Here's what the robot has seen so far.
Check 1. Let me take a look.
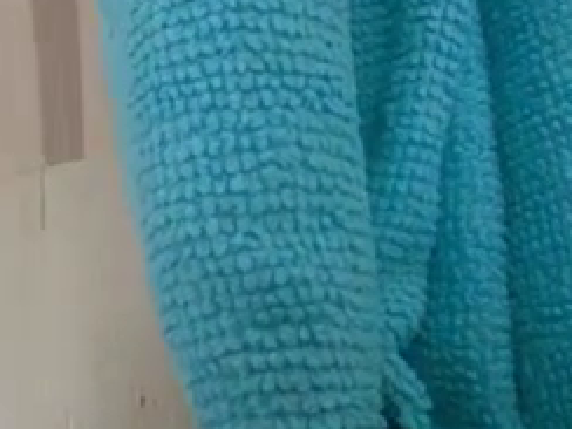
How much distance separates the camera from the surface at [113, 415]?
About 11.9 cm
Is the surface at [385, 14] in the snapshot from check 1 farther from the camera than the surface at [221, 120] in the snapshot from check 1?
Yep
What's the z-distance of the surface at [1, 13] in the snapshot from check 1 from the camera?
About 14.7 cm
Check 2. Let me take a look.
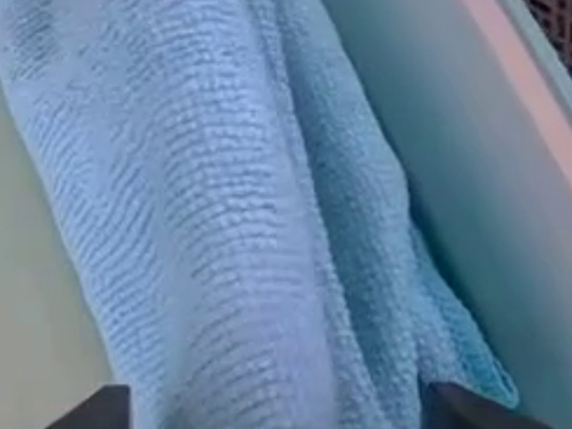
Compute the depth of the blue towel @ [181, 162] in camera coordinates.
About 12.5 cm
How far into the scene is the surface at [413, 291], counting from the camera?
About 13.7 cm
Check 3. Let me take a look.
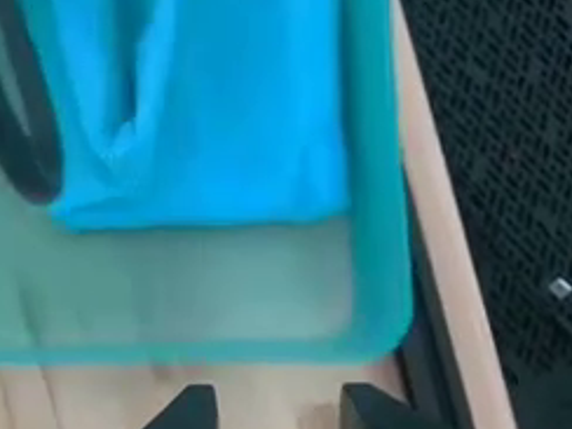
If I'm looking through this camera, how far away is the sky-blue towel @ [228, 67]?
About 30.6 cm
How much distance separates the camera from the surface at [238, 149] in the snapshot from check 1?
About 8.5 cm
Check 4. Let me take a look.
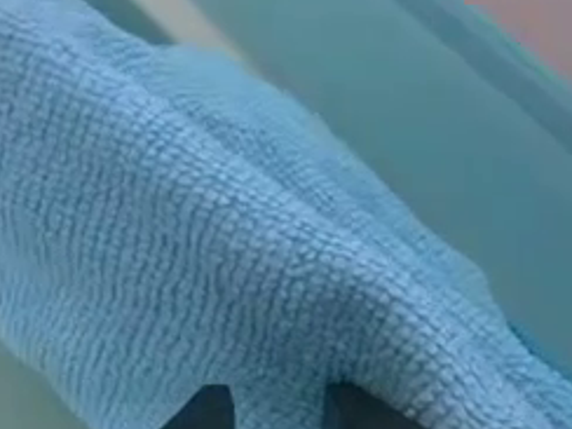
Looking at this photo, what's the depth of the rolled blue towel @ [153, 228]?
About 12.4 cm
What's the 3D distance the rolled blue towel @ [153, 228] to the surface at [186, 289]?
About 1.1 cm
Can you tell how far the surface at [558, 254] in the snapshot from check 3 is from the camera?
About 64.7 cm
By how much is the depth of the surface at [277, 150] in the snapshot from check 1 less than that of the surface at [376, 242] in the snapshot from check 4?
4.5 cm
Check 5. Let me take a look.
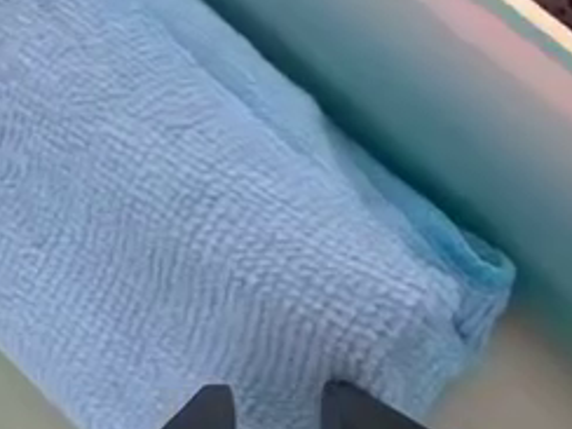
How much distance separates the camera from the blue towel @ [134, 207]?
About 13.2 cm
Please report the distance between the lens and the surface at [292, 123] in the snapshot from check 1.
About 8.8 cm
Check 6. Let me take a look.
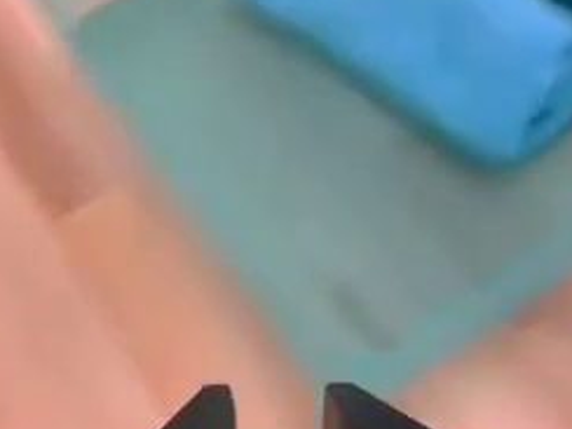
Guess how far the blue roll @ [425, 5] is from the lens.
About 29.8 cm
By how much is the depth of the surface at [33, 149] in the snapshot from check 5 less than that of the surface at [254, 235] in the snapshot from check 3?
19.1 cm
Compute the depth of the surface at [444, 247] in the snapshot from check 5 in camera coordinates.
About 13.3 cm
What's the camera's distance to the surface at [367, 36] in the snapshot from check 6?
About 31.2 cm
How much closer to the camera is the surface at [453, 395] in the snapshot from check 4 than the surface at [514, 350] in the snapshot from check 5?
3.6 cm
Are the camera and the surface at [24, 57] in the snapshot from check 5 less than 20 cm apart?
Yep
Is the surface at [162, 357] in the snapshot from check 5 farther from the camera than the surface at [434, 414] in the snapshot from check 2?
Yep
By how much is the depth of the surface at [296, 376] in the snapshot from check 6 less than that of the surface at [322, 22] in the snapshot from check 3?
5.1 cm
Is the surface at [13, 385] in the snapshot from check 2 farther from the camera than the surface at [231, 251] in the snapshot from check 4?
Yep
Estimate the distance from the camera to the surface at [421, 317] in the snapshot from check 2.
About 13.6 cm
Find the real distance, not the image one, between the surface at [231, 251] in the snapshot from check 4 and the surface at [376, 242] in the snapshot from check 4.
About 2.6 cm
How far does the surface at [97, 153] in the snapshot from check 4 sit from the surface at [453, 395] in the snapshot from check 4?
About 6.9 cm
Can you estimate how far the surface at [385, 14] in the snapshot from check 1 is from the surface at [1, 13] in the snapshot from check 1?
About 7.6 cm
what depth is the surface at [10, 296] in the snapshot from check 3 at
About 30.8 cm
